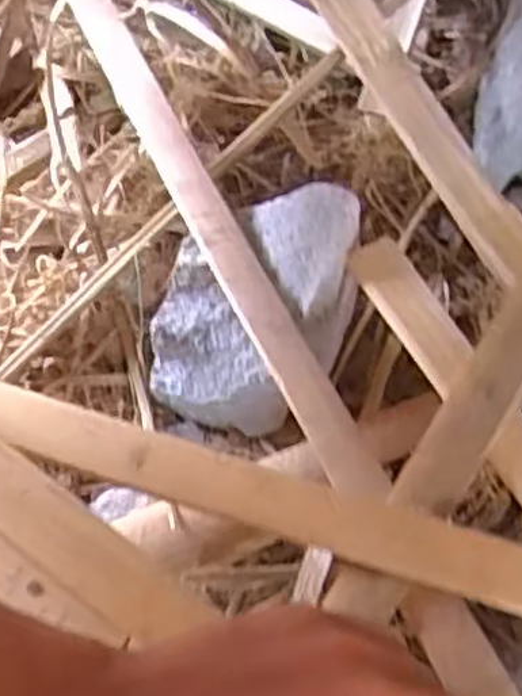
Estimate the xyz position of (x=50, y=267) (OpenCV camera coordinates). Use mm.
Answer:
(-100, -38, 435)

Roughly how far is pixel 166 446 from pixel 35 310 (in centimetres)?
14.4

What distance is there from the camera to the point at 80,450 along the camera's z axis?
30.8 centimetres

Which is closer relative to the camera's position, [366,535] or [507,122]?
[366,535]

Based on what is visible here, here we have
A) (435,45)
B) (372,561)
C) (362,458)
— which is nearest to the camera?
(372,561)

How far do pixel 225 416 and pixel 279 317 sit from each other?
0.060 meters

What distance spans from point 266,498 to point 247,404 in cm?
9.4

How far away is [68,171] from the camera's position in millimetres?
425

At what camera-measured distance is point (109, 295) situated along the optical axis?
43.1 centimetres

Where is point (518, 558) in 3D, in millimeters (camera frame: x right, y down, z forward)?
(87, 71, 285)

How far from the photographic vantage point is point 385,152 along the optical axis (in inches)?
18.41

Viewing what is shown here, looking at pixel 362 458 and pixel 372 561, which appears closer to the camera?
pixel 372 561

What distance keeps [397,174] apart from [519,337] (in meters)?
0.156

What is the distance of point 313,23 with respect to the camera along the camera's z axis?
518 millimetres

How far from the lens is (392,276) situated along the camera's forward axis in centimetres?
35.6

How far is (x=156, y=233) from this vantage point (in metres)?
0.426

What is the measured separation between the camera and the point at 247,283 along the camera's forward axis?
36.9 centimetres

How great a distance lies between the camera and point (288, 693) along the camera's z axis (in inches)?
8.42

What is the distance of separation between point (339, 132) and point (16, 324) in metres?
0.199

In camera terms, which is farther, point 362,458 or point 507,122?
point 507,122

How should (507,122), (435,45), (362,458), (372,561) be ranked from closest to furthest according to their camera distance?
(372,561) → (362,458) → (507,122) → (435,45)

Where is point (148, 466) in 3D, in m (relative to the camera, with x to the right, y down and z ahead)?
(-0.039, 0.042, 0.305)

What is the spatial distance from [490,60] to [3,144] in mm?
258
